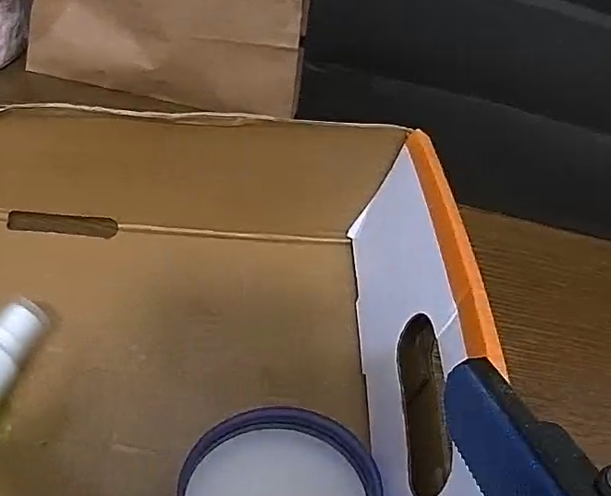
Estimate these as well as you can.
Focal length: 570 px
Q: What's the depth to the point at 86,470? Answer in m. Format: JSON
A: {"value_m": 0.180}
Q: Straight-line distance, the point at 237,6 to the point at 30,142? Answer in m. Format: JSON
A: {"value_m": 0.146}
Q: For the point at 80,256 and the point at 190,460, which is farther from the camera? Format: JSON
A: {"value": "point at 80,256"}
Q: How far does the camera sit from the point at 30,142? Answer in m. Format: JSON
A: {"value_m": 0.229}
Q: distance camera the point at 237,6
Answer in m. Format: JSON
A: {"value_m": 0.303}
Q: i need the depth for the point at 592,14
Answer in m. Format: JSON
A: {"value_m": 0.234}
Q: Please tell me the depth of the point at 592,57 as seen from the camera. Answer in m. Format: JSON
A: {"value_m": 0.248}
